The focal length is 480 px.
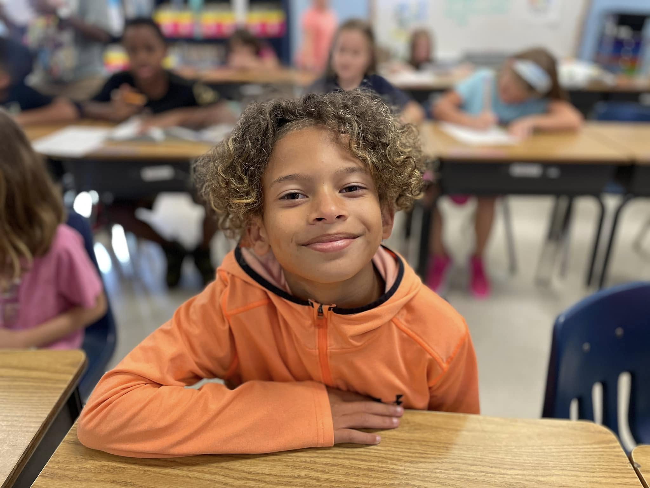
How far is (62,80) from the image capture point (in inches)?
125

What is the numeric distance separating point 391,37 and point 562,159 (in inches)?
149

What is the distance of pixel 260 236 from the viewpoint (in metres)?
0.77

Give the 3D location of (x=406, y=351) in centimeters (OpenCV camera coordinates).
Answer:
(13, 17, 77)

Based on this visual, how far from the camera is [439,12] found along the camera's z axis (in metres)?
5.21

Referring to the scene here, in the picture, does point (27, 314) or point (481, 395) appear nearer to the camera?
point (27, 314)

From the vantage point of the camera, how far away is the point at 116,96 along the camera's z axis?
101 inches

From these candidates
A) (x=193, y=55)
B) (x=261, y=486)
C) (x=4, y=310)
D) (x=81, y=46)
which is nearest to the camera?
(x=261, y=486)

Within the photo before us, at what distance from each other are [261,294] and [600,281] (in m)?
2.14

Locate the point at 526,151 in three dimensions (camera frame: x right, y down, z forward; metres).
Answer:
(0.86, -0.40, 2.08)

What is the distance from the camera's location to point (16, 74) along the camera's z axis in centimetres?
231

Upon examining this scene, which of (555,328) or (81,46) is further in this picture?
(81,46)

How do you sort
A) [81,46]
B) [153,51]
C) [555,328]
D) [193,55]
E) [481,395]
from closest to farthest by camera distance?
[555,328] < [481,395] < [153,51] < [81,46] < [193,55]

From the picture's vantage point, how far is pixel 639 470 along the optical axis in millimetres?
646

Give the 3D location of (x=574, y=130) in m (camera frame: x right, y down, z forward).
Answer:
(1.27, -0.58, 2.47)

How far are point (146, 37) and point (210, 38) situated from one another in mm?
3104

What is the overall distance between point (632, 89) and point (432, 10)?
2.23m

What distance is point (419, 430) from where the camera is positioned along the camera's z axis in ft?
2.35

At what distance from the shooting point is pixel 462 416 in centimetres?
74

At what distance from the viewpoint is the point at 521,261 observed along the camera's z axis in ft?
9.04

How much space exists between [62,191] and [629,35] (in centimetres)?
505

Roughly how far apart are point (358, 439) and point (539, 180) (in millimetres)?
1744

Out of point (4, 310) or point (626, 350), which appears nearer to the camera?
point (626, 350)
